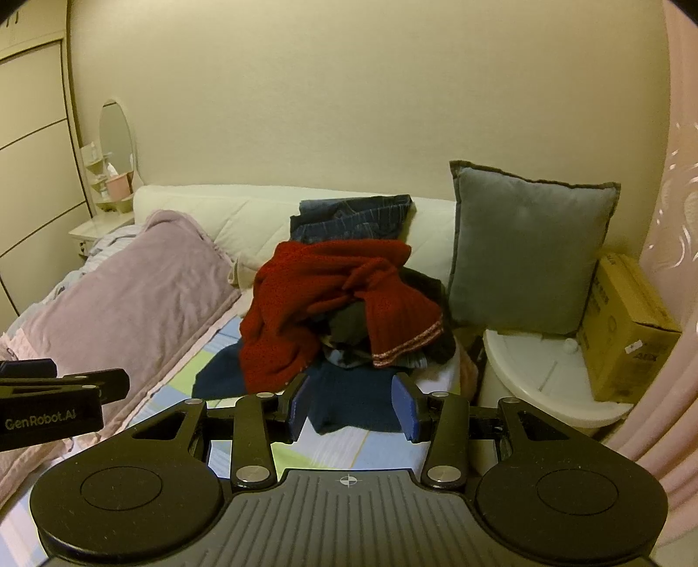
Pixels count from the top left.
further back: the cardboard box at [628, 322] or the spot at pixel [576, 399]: the spot at pixel [576, 399]
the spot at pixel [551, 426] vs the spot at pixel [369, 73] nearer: the spot at pixel [551, 426]
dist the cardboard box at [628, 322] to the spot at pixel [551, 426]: 582 millimetres
